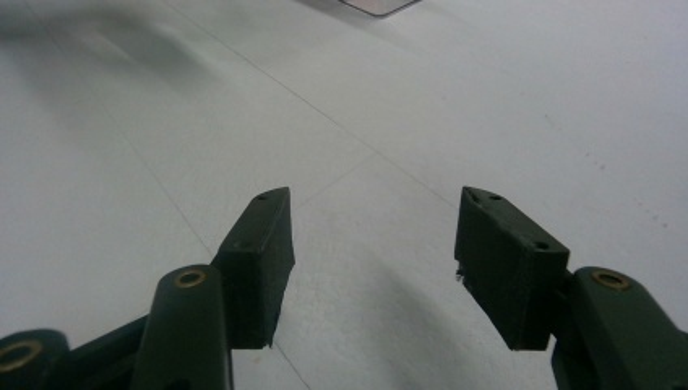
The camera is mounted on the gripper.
From the viewpoint of this shot, is point <547, 85> under 5 in away?
(1) Yes
(2) No
(2)
Does point <422, 121> appear closer to the camera than point <90, 236> in this picture?
(1) Yes
(2) No
(2)
the camera and point <632, 28> more than 6 in apart?
(1) Yes
(2) No
(1)
